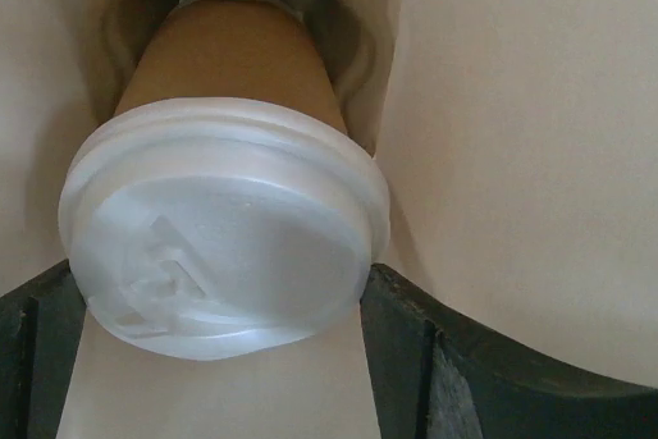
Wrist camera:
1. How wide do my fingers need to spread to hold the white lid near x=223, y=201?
approximately 8.2cm
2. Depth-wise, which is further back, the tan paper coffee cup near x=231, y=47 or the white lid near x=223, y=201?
the tan paper coffee cup
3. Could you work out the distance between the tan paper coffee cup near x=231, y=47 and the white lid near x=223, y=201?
approximately 6.1cm
